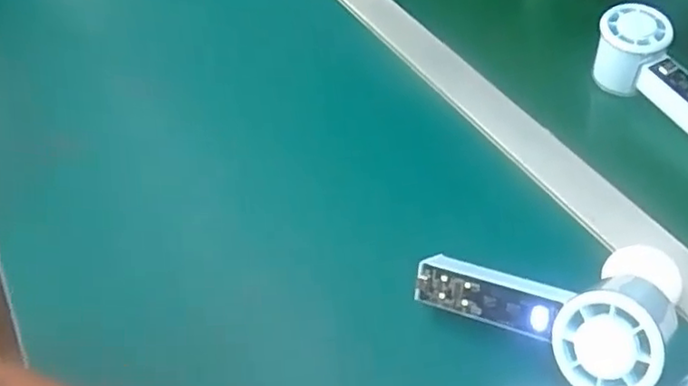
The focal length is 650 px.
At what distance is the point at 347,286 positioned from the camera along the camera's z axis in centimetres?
99.3

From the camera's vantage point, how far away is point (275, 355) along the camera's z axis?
43.10 inches

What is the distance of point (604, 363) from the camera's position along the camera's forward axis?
1.066 feet

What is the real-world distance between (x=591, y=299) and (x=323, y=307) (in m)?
0.74

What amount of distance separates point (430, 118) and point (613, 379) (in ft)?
1.59

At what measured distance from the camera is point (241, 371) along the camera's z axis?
111.8cm

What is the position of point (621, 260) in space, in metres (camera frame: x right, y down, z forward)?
(0.182, 0.044, 0.401)

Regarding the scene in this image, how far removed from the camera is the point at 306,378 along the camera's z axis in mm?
1083

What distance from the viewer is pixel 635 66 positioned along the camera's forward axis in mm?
491

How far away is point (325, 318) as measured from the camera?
103.5cm

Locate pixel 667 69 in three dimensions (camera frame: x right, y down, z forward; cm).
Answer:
(25.6, -9.7, 47.2)

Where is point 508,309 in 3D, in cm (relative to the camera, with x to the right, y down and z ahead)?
(9.8, 6.8, 37.3)

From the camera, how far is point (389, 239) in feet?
3.05

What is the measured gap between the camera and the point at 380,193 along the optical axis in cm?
90.4

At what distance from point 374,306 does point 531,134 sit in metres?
0.49

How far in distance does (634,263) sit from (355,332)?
65.2cm
